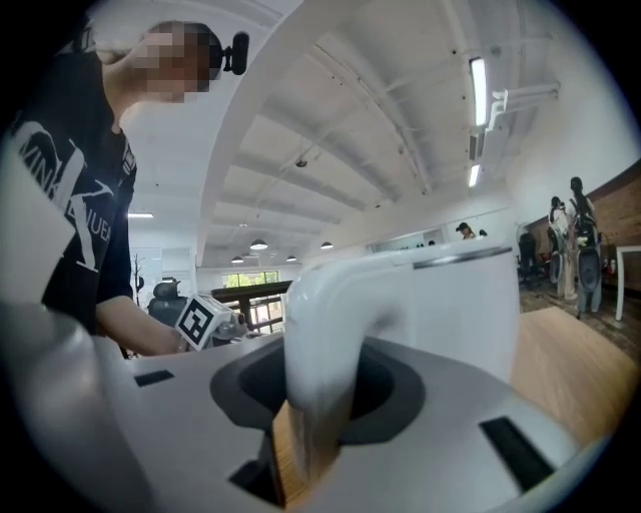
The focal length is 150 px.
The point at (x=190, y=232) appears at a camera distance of 4.3 metres.
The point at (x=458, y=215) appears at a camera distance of 4.2 metres.
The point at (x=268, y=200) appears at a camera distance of 5.1 metres.
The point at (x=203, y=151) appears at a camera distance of 2.1 metres.
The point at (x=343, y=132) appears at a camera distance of 2.6 metres.
